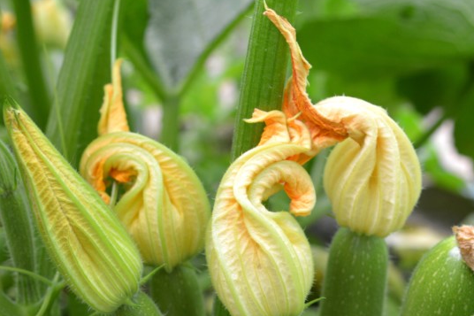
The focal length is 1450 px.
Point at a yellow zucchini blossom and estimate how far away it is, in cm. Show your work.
Pixel: (357, 155)
Endpoints: (266, 10), (402, 225)
Size in pixels = sqrt((402 - 266)**2 + (225 - 10)**2) = 254 px
Actual size ~ 10.2 cm
Depth = focal length * actual size / size in pixels = 1450 * 10.2 / 254 = 58.2 cm
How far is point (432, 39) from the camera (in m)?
0.912
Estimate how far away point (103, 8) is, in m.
0.651
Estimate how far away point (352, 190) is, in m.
0.593
